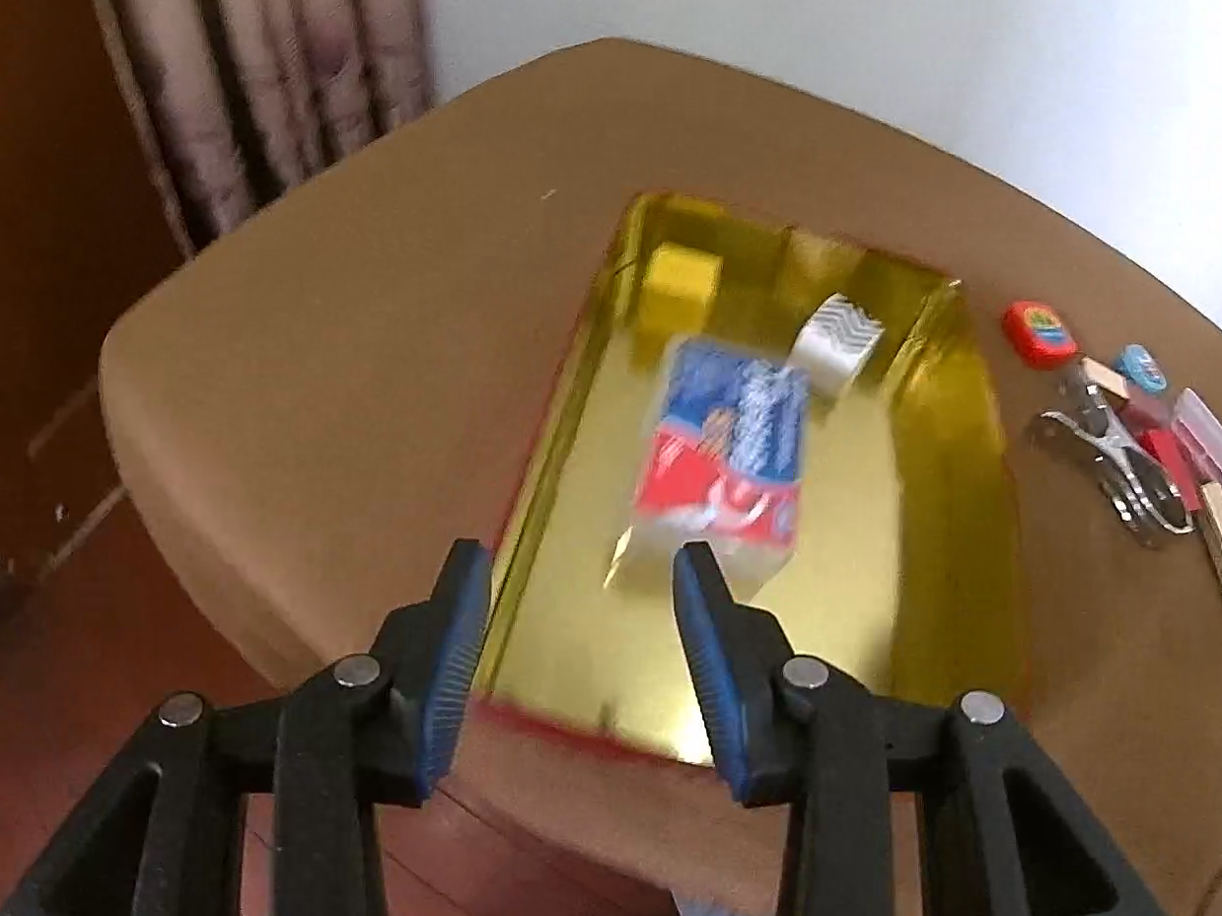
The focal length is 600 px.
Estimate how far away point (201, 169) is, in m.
0.598
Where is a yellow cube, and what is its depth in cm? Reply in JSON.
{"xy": [680, 279], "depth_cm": 29.2}
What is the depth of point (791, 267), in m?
0.308
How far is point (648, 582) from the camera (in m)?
0.227
